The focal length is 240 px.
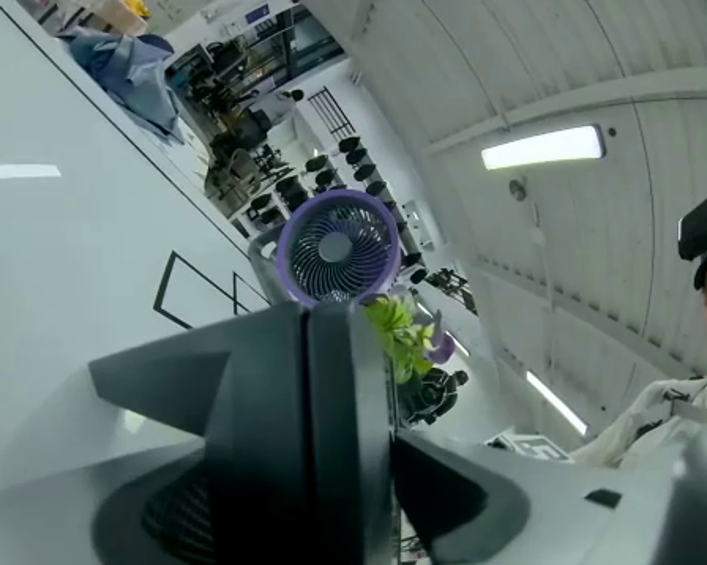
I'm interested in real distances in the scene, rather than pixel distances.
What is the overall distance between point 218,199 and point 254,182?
507mm

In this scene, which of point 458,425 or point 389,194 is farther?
point 458,425

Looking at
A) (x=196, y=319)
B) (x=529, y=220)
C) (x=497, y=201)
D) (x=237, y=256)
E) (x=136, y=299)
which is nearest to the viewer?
(x=136, y=299)

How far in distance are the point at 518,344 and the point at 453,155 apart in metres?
2.922

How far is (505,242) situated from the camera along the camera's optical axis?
9.597ft

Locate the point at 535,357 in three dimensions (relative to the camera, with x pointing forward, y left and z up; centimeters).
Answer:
(301.5, -270.9, -99.6)

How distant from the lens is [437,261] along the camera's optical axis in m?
3.835

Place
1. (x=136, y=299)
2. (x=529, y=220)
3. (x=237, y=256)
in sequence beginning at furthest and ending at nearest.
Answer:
(x=529, y=220)
(x=237, y=256)
(x=136, y=299)

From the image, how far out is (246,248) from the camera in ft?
1.009

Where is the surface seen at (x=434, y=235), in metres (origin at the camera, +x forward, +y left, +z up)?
(3.957, -1.349, 0.786)

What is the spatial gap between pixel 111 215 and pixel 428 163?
166.20 inches

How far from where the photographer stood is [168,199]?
0.184 metres

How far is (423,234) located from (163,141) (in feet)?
12.588

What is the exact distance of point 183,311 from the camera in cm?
13.2

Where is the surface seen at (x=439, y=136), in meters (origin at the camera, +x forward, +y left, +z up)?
(3.045, -1.196, 2.002)

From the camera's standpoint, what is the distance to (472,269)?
371.4 centimetres

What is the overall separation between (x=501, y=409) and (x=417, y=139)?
15.687 feet

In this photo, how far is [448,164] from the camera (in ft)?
10.567

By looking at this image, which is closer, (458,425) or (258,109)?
(258,109)

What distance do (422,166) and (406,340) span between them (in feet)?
14.256

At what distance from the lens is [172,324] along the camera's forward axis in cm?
11.8

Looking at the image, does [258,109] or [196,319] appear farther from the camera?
[258,109]

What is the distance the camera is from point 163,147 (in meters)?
0.526
